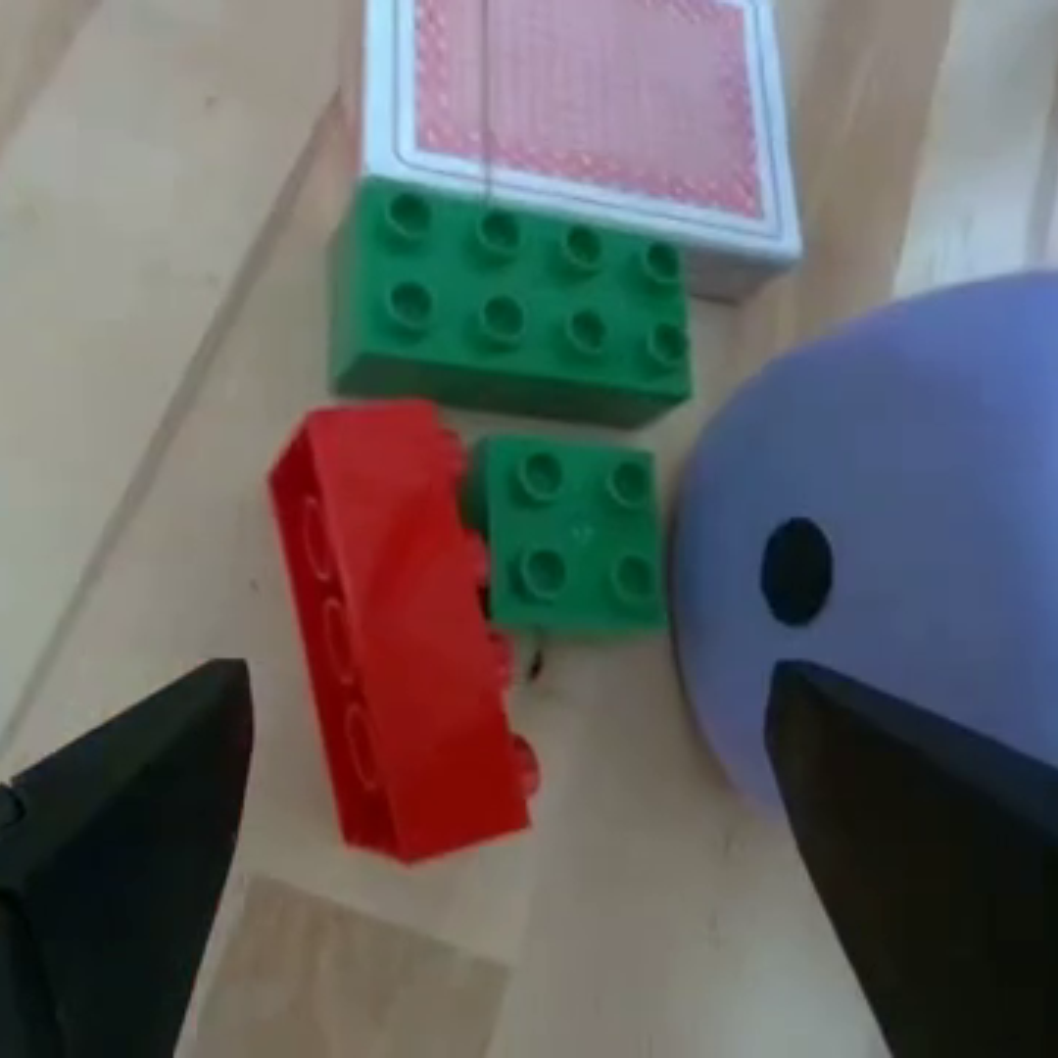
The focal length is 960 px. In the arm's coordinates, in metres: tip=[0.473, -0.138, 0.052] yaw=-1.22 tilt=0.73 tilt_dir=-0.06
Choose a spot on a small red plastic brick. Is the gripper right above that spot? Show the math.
Small red plastic brick: pixel (395, 674)
Where the gripper would land: (448, 728)
Gap right in the image ≈ -0.008 m
Gap up in the image ≈ 0.007 m
Image right, in the arm's axes = (cos(yaw), sin(yaw)) = (cos(-1.22), sin(-1.22)) = (0.344, -0.939)
Image up, in the arm's axes = (-sin(yaw), cos(yaw)) = (0.939, 0.344)
Move = gap right × image right + gap up × image up = -0.008 × (0.344, -0.939) + 0.007 × (0.939, 0.344) = (0.004, 0.010) m
Goal = tip + move = (0.473, -0.138) + (0.004, 0.010) = (0.477, -0.128) m
Distance to move = √(0.004² + 0.010²) = 0.011 m
Lined up (within 0.02 m)? 0.011 < 0.02, so yes
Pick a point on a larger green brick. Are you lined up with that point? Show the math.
Larger green brick: pixel (515, 286)
Where the gripper would land: (448, 728)
Gap right in the image ≈ 0.015 m
Gap up in the image ≈ 0.078 m
Image right, in the arm's axes = (cos(yaw), sin(yaw)) = (cos(-1.22), sin(-1.22)) = (0.344, -0.939)
Image up, in the arm's axes = (-sin(yaw), cos(yaw)) = (0.939, 0.344)
Move = gap right × image right + gap up × image up = 0.015 × (0.344, -0.939) + 0.078 × (0.939, 0.344) = (0.078, 0.013) m
Goal = tip + move = (0.473, -0.138) + (0.078, 0.013) = (0.551, -0.125) m
Distance to move = √(0.078² + 0.013²) = 0.079 m
Lined up (within 0.02 m)? 0.079 ≥ 0.02, so no
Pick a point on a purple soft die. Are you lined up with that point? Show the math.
Purple soft die: pixel (1047, 515)
Where the gripper would land: (448, 728)
Gap right in the image ≈ 0.062 m
Gap up in the image ≈ 0.024 m
Image right, in the arm's axes = (cos(yaw), sin(yaw)) = (cos(-1.22), sin(-1.22)) = (0.344, -0.939)
Image up, in the arm's axes = (-sin(yaw), cos(yaw)) = (0.939, 0.344)
Move = gap right × image right + gap up × image up = 0.062 × (0.344, -0.939) + 0.024 × (0.939, 0.344) = (0.044, -0.050) m
Goal = tip + move = (0.473, -0.138) + (0.044, -0.050) = (0.517, -0.188) m
Distance to move = √(0.044² + (-0.050)²) = 0.067 m
Lined up (within 0.02 m)? 0.067 ≥ 0.02, so no
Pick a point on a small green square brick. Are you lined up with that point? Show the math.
Small green square brick: pixel (577, 536)
Where the gripper would land: (448, 728)
Gap right in the image ≈ 0.026 m
Gap up in the image ≈ 0.034 m
Image right, in the arm's axes = (cos(yaw), sin(yaw)) = (cos(-1.22), sin(-1.22)) = (0.344, -0.939)
Image up, in the arm's axes = (-sin(yaw), cos(yaw)) = (0.939, 0.344)
Move = gap right × image right + gap up × image up = 0.026 × (0.344, -0.939) + 0.034 × (0.939, 0.344) = (0.041, -0.013) m
Goal = tip + move = (0.473, -0.138) + (0.041, -0.013) = (0.514, -0.151) m
Distance to move = √(0.041² + (-0.013)²) = 0.043 m
Lined up (within 0.02 m)? 0.043 ≥ 0.02, so no
